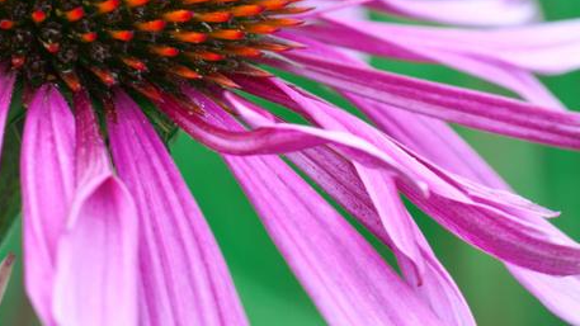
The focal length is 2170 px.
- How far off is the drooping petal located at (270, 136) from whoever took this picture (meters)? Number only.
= 0.154
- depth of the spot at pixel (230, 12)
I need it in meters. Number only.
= 0.179
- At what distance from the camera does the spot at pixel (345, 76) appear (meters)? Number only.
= 0.181
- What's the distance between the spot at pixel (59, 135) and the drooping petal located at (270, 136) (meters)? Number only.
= 0.017
